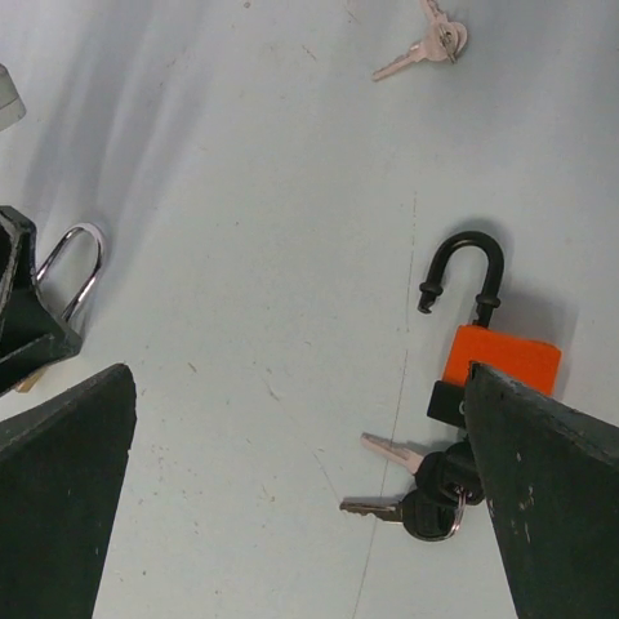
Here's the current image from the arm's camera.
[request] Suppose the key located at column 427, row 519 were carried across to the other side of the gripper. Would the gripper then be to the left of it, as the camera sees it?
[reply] no
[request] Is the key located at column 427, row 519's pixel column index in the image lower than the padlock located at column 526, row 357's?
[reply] yes
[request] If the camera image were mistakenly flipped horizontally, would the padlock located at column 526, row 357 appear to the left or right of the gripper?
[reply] left
